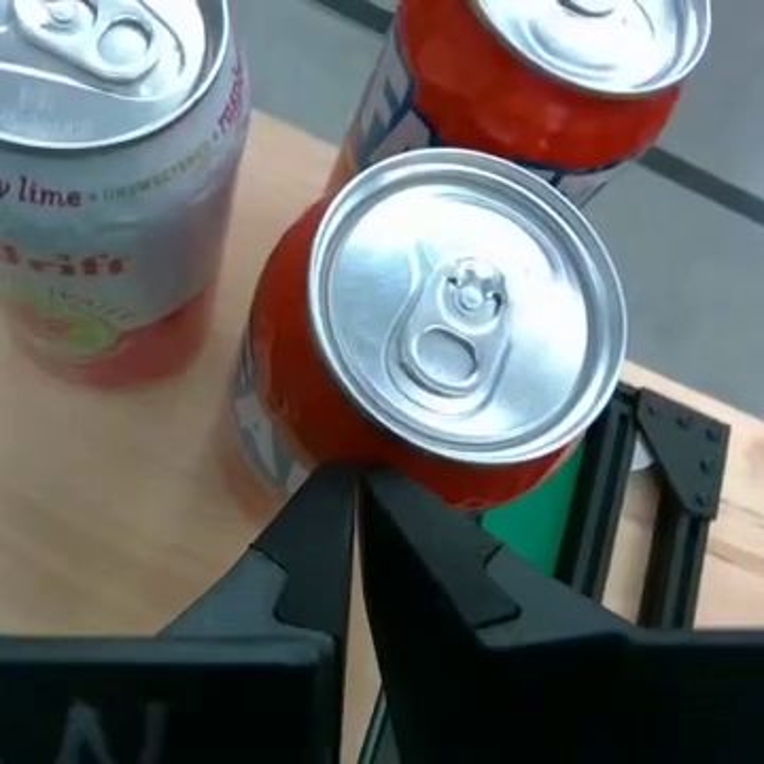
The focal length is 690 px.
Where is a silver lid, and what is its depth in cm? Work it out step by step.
Position in the image: (467, 304)
Edge pixels: (346, 187), (587, 427)
Size in pixels = sqrt((587 - 346)**2 + (427 - 187)**2) = 340 px
Actual size ~ 5.3 cm
Distance = focal length * actual size / size in pixels = 690 * 5.3 / 340 = 10.8 cm
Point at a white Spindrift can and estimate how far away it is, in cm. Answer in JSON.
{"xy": [66, 102], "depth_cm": 10.5}
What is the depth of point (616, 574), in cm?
39.3
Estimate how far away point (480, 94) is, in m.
0.139
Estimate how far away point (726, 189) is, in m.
1.646
